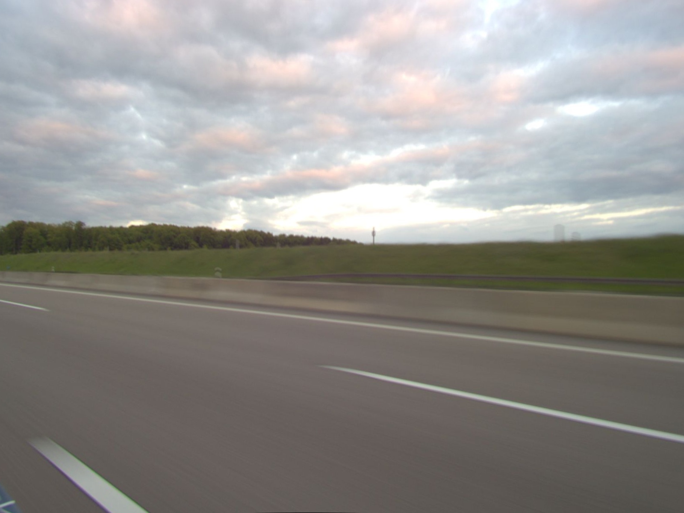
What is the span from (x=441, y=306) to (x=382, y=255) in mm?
29352

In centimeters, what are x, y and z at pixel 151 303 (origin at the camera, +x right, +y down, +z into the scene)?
(-712, 170, 1548)

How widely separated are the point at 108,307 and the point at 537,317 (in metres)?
13.3

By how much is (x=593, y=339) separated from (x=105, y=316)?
11604 mm

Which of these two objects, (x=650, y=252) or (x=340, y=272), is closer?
(x=650, y=252)

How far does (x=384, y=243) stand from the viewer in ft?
137

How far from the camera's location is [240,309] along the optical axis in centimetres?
1327

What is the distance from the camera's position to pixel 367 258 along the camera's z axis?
132 feet

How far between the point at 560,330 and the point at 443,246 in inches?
1158

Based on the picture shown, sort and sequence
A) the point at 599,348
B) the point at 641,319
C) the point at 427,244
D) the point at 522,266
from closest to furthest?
the point at 599,348 < the point at 641,319 < the point at 522,266 < the point at 427,244

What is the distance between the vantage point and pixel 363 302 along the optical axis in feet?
38.1

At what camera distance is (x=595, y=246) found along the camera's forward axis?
1199 inches

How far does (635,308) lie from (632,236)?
25.8 meters

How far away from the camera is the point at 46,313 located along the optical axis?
40.5 feet

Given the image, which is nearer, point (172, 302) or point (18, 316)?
point (18, 316)

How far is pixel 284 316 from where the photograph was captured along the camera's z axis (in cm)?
1151

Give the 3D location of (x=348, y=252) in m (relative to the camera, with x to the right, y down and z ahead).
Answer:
(0.61, -0.43, 42.82)

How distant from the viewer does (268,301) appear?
44.8ft

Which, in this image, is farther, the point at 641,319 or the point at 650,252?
the point at 650,252

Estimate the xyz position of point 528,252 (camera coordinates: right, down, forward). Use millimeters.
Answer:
(13616, -324, 32456)

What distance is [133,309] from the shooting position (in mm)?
13547

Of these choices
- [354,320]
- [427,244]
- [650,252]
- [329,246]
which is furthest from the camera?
[329,246]

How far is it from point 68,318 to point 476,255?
1164 inches
